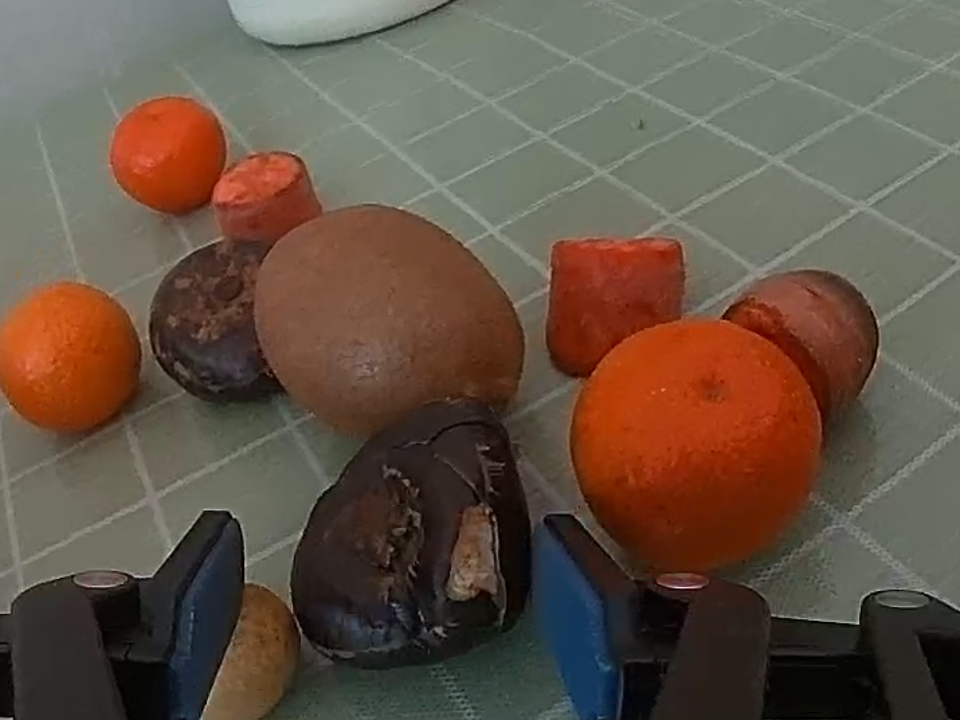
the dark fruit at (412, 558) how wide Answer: roughly 4.0 cm
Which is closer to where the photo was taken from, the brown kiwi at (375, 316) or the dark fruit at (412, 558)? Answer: the dark fruit
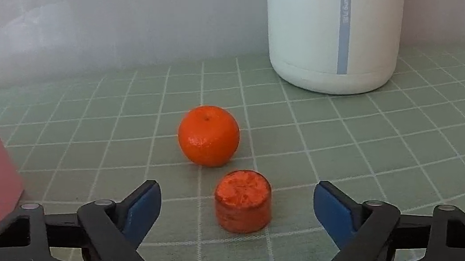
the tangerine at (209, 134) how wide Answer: roughly 3.9 cm
